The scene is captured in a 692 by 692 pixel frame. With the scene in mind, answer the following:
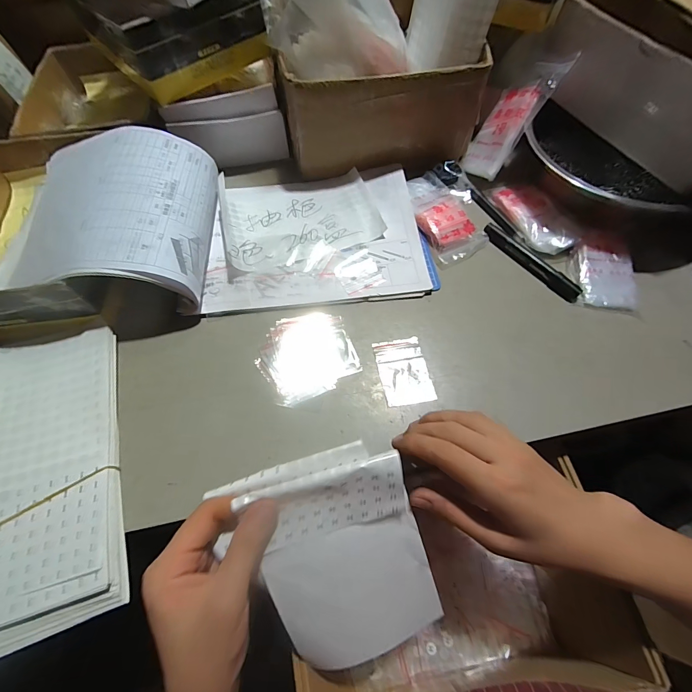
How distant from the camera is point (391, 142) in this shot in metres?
0.454

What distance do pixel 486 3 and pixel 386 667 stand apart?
739 mm

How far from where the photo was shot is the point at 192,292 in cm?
34.3

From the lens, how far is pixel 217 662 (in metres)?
0.195

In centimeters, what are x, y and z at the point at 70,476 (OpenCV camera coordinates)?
(-23.4, 11.0, 28.1)

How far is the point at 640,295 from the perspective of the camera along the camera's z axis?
0.377 meters

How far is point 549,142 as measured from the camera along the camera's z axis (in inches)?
18.70

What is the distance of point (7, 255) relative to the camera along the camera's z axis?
39.0 cm

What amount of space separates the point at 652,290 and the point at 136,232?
0.563 metres

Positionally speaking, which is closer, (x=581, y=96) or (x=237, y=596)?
(x=237, y=596)

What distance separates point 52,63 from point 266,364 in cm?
63.9

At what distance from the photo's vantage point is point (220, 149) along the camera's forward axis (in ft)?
1.547

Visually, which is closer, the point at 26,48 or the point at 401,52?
the point at 401,52

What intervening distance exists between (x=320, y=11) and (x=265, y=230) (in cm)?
26.5

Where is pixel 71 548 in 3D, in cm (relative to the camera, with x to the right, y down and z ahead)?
(-21.2, 15.6, 25.6)

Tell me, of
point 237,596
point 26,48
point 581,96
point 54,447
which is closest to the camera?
point 237,596

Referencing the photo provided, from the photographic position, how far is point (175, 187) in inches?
14.72

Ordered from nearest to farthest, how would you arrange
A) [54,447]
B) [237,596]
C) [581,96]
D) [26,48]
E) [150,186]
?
[237,596] → [54,447] → [150,186] → [581,96] → [26,48]

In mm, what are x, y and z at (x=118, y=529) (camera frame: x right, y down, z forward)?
(-185, 150, 270)

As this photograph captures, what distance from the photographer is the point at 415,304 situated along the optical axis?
1.235 ft

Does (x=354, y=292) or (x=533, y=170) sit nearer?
(x=354, y=292)

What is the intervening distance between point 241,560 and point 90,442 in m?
0.184

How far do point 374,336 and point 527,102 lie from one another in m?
0.361
